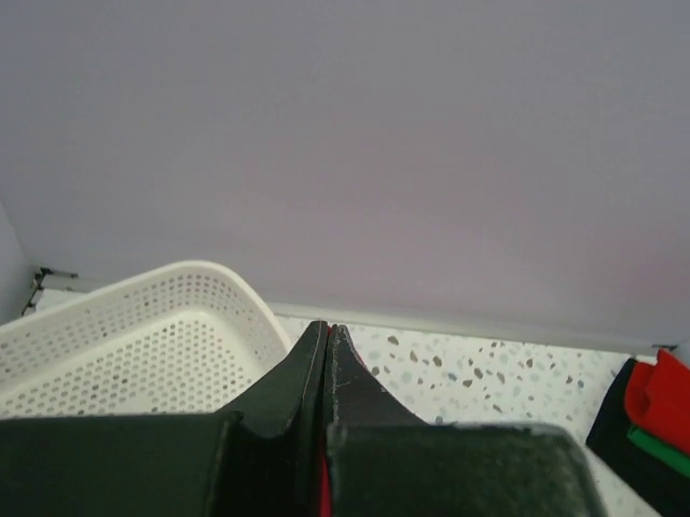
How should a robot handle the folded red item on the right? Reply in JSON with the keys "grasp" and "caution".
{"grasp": "pinch it gently by an edge or fold", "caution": "avoid dragging the green and black items along with it"}

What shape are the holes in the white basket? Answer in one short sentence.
The holes look small and rounded.

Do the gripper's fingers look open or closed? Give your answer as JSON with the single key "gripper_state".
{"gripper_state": "closed"}

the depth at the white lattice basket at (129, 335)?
Depth: 55.3 cm.

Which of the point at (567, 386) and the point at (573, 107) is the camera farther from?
I'd go with the point at (567, 386).

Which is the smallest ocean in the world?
The Arctic Ocean

